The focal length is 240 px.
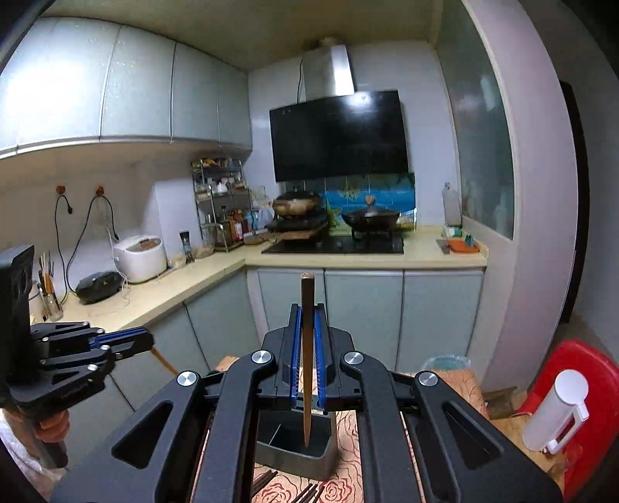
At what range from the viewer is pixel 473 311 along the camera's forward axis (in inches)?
35.20

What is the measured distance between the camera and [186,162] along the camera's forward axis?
50.26 inches

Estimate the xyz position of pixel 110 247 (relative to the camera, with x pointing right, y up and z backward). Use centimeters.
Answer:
(-114.6, 3.4, -103.2)

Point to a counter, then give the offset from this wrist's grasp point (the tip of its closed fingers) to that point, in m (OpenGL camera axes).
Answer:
[348,259], offset (0.182, 0.009, -0.930)

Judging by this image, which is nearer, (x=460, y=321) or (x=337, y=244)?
(x=460, y=321)

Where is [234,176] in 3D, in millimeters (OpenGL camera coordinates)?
(-527, 556, -1591)

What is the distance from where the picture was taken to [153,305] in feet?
2.40

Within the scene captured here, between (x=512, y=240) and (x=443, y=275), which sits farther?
(x=443, y=275)

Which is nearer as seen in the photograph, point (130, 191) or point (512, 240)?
point (512, 240)

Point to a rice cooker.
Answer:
[139,257]

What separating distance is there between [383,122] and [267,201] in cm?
98.5

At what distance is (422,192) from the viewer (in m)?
1.34

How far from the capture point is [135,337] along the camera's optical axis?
154 mm

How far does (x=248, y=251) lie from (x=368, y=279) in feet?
2.35

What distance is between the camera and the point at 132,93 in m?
0.68

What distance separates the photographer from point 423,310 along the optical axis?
985mm

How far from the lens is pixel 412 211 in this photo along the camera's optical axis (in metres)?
1.40

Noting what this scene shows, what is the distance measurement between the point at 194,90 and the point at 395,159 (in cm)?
126.3

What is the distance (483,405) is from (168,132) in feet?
5.06
